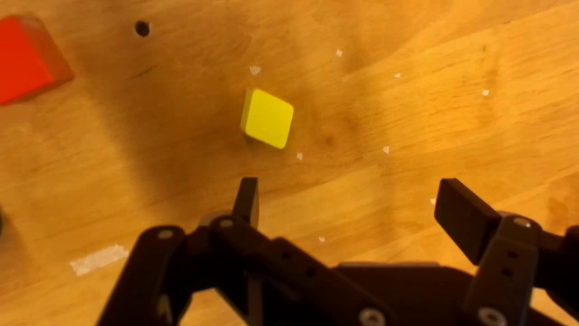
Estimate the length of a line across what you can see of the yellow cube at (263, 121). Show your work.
True span ≈ 2.9 cm
Edge pixels: (257, 139), (274, 96)
Span in pixels = √((274 - 257)² + (139 - 96)²) = 46 px
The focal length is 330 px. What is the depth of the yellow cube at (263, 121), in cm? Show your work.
Depth = focal length · true span / span in pixels = 330 · 2.9 / 46 = 20.8 cm
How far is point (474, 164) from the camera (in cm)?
27.7
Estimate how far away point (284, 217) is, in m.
0.26
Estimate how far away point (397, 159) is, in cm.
26.3
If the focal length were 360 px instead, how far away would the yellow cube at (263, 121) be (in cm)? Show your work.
Depth = focal length · true span / span in pixels = 360 · 2.9 / 46 = 22.7 cm
